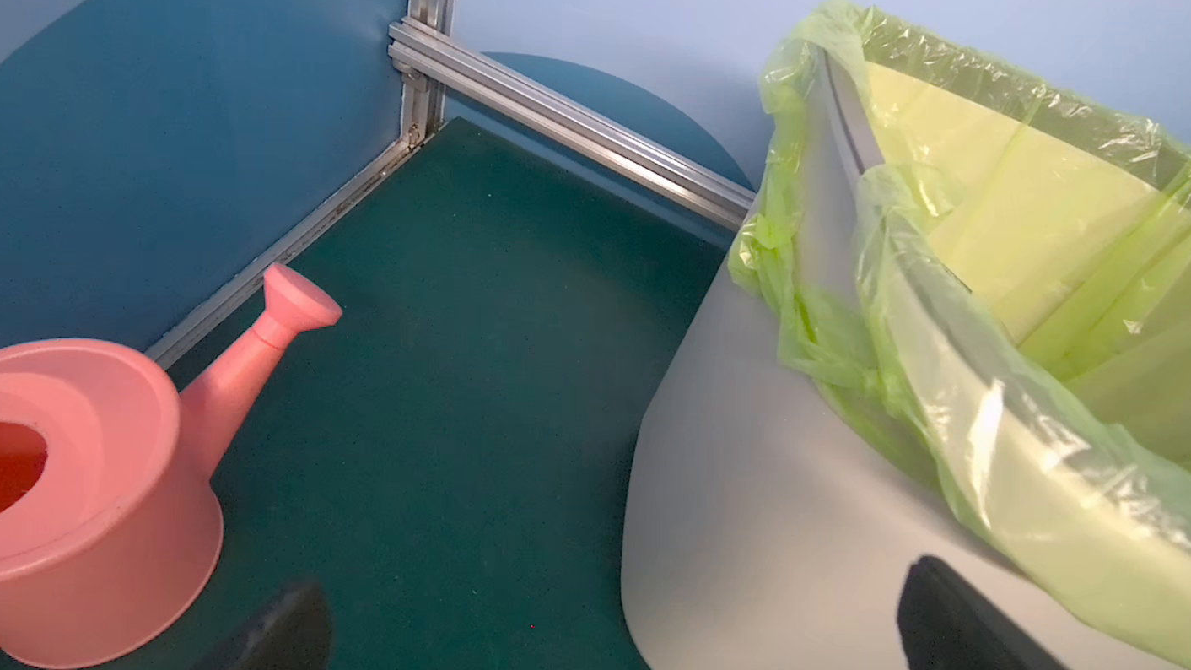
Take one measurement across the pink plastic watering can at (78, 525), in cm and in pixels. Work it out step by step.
Physical size ≈ 14.3 cm
Endpoints: (23, 344), (118, 656)
Apparent size = √((118 - 23)² + (656 - 344)²) = 326 px
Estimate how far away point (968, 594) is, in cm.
8.2
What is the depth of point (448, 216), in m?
0.51
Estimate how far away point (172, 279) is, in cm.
40.1
